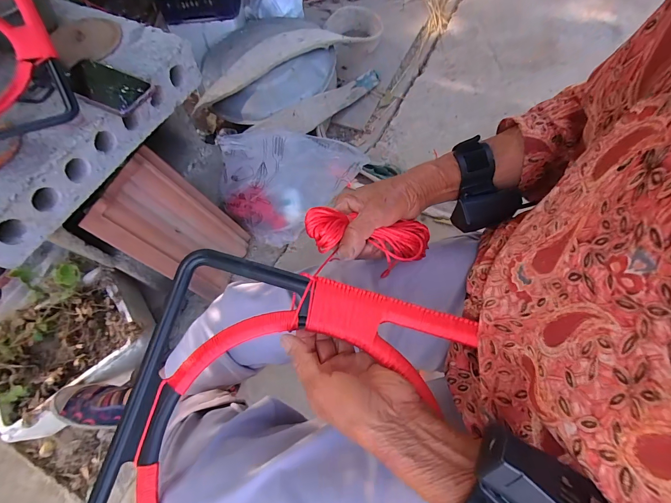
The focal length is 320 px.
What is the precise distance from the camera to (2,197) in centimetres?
44.4

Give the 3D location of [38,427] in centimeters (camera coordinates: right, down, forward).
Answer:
(-60.0, 35.6, 64.0)

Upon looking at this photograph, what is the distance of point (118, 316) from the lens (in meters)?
0.71

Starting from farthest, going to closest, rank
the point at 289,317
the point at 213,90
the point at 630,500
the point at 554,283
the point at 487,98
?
the point at 487,98, the point at 213,90, the point at 289,317, the point at 554,283, the point at 630,500

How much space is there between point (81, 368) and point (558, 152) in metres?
0.92

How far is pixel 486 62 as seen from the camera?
3.908 ft

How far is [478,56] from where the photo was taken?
3.946ft

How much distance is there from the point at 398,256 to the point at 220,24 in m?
1.30

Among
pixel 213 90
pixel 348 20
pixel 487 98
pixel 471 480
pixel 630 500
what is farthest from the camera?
pixel 348 20

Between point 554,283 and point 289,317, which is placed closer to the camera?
point 554,283

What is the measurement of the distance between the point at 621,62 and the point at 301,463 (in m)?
0.42

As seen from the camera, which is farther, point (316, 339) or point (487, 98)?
point (487, 98)

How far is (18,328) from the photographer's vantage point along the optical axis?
701 mm

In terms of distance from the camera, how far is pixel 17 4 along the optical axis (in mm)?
528

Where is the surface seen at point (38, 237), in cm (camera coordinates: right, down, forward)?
(-46.6, -2.2, 49.8)

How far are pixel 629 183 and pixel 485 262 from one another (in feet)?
0.46

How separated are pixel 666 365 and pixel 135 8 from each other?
2035 millimetres

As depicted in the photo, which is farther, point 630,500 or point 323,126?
point 323,126

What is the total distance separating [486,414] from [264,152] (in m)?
0.75

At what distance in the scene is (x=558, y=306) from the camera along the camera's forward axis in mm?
223

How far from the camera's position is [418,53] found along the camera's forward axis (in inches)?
49.29

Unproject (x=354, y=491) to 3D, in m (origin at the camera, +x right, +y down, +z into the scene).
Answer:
(0.017, 0.207, 0.274)

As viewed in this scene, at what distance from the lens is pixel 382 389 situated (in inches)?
9.85
